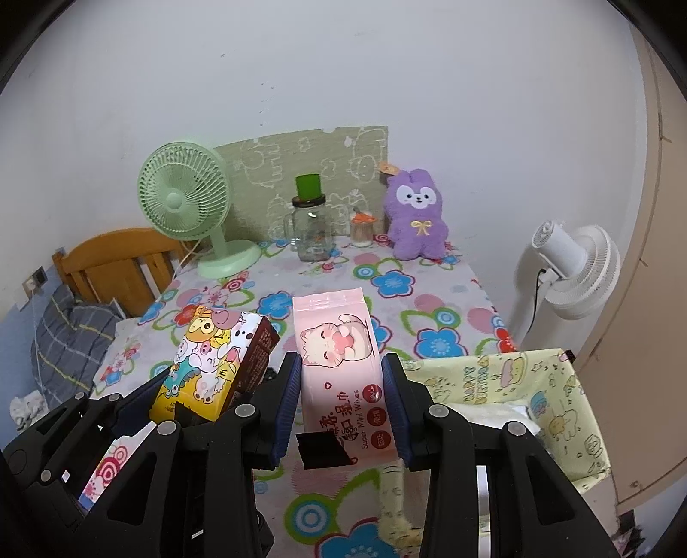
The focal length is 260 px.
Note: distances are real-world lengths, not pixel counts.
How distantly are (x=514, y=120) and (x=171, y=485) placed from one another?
2.677 ft

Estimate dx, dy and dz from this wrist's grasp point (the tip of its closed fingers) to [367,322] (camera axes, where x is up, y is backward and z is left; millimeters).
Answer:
(22, -1, -12)

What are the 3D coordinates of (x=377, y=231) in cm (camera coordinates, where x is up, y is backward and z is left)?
(16.4, -67.8, -9.4)

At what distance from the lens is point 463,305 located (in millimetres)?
423

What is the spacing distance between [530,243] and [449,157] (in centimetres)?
38.8

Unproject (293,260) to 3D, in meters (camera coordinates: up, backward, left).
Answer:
(0.077, -0.593, 0.109)

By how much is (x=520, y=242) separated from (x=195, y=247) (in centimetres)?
97.5

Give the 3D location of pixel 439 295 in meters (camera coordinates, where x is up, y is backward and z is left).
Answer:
(-0.002, -0.449, -0.174)

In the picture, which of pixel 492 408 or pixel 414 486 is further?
pixel 492 408

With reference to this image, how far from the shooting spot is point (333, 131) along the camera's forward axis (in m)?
0.535

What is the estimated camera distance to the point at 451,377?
0.222 metres

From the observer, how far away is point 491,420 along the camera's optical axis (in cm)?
23.3

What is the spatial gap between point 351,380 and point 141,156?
2.795 feet

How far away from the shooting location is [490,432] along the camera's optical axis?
0.068 m

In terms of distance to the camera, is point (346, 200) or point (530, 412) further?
point (346, 200)

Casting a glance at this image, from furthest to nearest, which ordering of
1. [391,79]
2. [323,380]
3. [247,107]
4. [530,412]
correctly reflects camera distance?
[247,107]
[391,79]
[530,412]
[323,380]

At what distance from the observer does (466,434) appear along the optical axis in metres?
0.063

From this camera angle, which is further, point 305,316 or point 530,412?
point 530,412

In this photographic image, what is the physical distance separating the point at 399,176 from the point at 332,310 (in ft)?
1.736

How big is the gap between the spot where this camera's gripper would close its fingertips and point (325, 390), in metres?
0.020

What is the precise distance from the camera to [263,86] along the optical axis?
0.461 m

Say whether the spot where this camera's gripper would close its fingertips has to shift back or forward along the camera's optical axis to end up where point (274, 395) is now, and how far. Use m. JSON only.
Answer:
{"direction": "back", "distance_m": 0.044}

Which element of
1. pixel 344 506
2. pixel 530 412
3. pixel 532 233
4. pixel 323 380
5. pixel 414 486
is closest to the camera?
pixel 323 380

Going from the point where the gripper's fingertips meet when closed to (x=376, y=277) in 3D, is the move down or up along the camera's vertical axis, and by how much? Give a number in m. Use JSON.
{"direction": "up", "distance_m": 0.070}

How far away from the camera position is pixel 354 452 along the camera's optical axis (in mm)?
100

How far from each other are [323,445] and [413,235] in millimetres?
494

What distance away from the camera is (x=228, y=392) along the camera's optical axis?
0.101 metres
